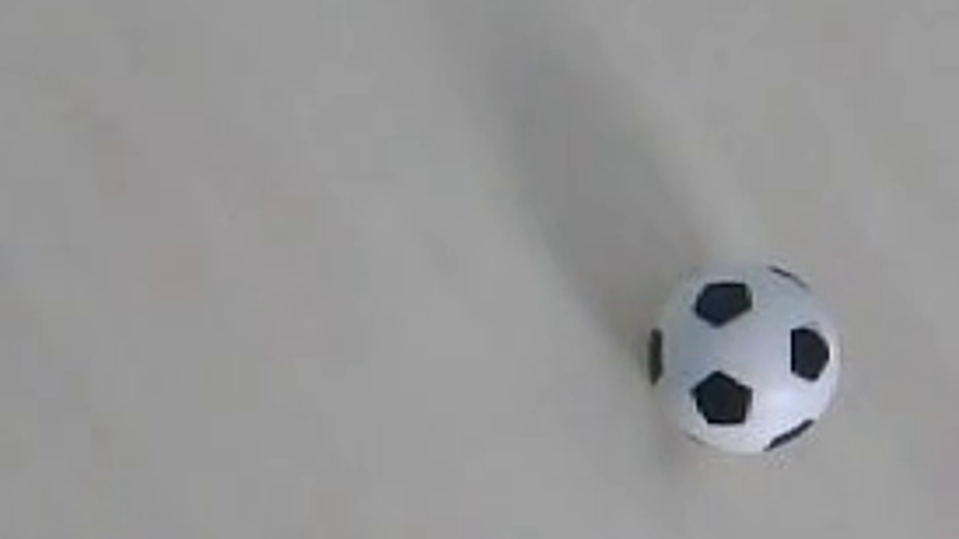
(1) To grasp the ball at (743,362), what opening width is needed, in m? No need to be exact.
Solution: 0.04 metres
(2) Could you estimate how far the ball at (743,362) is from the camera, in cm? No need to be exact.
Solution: 30 centimetres
